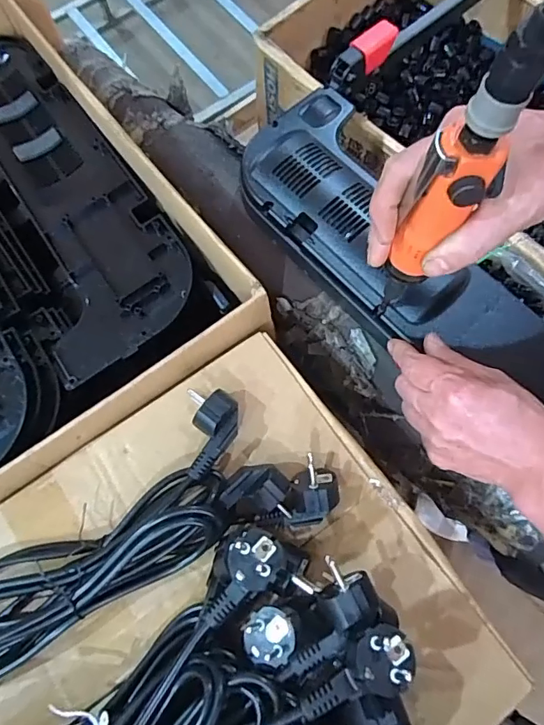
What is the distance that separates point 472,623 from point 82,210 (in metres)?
0.53

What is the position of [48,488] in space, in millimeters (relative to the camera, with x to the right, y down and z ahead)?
(-186, 104, 408)

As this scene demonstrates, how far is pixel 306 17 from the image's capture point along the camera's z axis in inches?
27.79

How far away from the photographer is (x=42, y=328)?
1.613 feet

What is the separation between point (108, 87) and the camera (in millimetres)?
626

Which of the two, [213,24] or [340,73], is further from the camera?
[213,24]

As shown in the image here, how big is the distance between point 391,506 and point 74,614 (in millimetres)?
250

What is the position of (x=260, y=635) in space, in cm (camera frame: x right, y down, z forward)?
(-0.8, 18.3, 33.5)

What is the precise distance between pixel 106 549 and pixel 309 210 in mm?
359

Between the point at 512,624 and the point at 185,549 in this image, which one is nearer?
the point at 185,549

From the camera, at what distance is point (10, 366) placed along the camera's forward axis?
436 millimetres

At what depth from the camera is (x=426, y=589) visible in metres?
0.37

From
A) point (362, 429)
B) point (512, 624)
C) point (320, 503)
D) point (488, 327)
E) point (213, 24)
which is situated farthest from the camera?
point (213, 24)

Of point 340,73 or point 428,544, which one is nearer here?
point 428,544

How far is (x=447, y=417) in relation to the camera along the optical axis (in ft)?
1.26

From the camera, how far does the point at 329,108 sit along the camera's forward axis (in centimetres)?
53.9

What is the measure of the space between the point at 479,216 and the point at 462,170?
4.9cm

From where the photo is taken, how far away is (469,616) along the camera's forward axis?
367mm

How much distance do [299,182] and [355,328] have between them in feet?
0.53

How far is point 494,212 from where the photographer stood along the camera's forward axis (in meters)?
0.30

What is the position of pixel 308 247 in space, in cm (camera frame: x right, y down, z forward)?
(3.6, -11.8, 49.0)

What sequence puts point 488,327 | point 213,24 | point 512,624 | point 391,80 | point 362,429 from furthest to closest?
point 213,24
point 512,624
point 391,80
point 362,429
point 488,327

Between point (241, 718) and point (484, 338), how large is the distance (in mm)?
360
